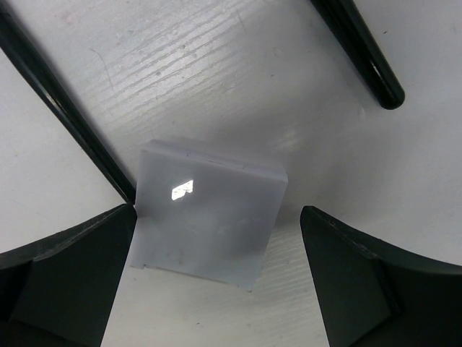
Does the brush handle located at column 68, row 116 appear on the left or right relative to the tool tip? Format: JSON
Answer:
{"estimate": "left"}
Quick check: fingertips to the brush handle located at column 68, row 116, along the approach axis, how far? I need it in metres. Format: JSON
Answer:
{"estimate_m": 0.027}
